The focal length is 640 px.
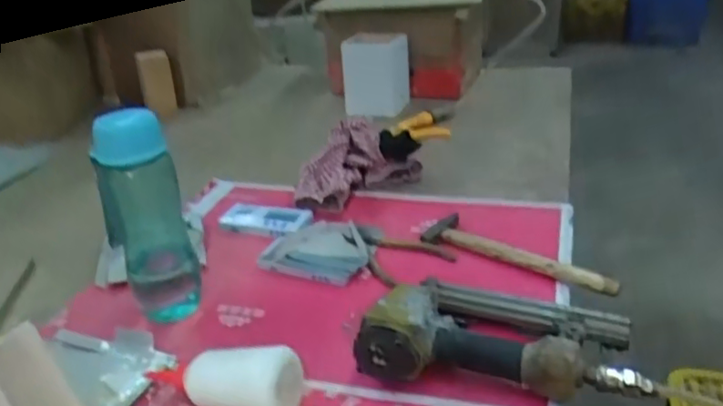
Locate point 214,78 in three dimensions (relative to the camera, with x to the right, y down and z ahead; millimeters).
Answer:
(-326, -275, 1424)

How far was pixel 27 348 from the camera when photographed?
0.526m

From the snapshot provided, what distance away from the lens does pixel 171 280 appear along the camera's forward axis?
2.422 ft

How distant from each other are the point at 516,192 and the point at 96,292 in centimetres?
66.5

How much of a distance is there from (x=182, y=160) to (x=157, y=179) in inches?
18.94

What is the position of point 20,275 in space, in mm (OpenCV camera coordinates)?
(-432, 92, 813)

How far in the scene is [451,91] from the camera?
1.433 meters

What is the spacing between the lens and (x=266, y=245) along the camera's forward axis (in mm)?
867

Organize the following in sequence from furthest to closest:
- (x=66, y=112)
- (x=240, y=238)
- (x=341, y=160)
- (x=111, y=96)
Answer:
(x=111, y=96) → (x=66, y=112) → (x=341, y=160) → (x=240, y=238)

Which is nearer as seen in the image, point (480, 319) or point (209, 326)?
point (480, 319)

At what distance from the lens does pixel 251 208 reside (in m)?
0.933

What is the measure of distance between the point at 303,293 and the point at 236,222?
199 millimetres

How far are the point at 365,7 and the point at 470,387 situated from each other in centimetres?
84.4

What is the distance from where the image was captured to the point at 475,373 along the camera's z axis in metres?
0.576

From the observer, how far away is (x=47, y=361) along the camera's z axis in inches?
21.03

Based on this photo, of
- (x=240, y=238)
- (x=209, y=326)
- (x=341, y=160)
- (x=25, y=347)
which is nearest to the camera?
(x=25, y=347)

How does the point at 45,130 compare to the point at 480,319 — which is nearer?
the point at 480,319

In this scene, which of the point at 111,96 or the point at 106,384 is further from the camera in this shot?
the point at 111,96

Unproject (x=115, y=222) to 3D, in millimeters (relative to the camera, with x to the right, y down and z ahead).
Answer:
(-275, 22, 718)

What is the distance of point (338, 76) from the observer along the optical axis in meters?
1.557

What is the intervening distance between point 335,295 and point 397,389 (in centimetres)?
18.4

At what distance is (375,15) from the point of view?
119.6 cm
